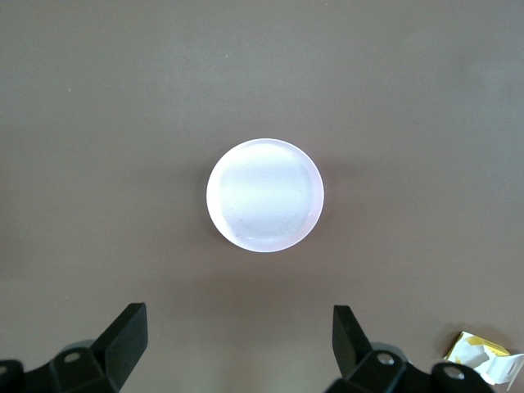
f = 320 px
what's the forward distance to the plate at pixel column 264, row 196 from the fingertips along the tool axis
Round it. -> 0.36m
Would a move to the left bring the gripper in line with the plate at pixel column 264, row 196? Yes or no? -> no
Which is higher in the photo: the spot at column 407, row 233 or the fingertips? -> the spot at column 407, row 233
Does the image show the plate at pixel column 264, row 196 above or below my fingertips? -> above
